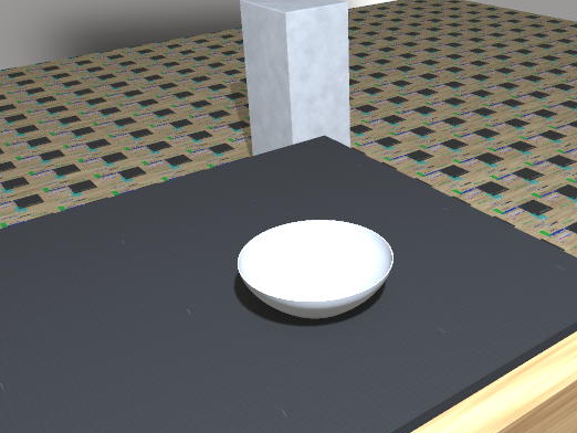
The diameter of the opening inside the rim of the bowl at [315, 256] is 201 mm.
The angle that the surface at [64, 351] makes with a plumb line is 90 degrees.
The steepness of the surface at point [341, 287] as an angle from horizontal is 0 degrees.
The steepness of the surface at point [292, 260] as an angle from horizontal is 43 degrees.
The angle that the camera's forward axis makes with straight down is 62 degrees.
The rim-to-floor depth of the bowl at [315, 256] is 54 mm.
